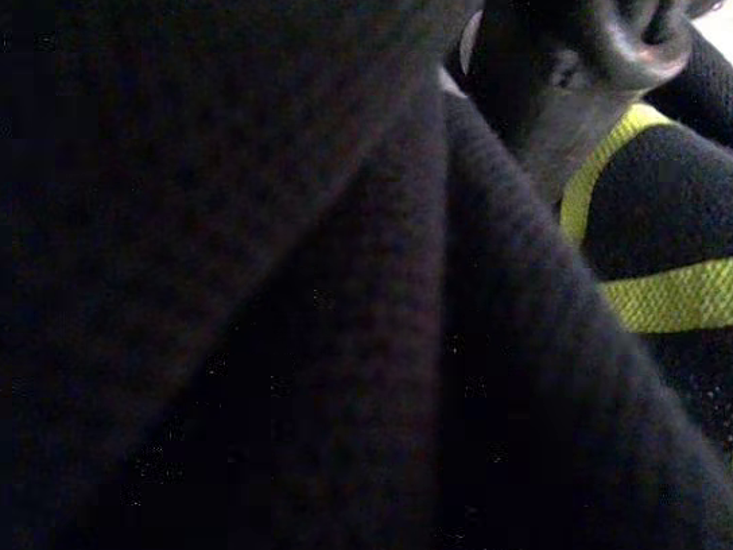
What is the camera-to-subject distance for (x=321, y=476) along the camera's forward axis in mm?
47

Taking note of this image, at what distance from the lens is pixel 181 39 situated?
0.166 feet

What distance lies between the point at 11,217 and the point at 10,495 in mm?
24

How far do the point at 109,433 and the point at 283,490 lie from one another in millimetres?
16

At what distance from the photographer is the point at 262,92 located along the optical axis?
54mm

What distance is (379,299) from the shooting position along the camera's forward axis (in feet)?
0.186

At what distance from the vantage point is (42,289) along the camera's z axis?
0.048m

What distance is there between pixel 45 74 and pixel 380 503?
0.159ft

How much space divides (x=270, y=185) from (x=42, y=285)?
2.3cm

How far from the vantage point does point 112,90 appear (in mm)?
50

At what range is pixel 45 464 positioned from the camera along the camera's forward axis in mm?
43

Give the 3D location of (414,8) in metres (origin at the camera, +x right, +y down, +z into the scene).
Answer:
(0.005, -0.029, 0.060)

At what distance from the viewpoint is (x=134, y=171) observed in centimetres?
5.3

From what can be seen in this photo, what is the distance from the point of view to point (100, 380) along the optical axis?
0.047 metres

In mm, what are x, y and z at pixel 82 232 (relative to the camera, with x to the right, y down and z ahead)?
(-27, -4, 50)

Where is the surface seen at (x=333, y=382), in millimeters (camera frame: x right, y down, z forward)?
(-3, 11, 55)
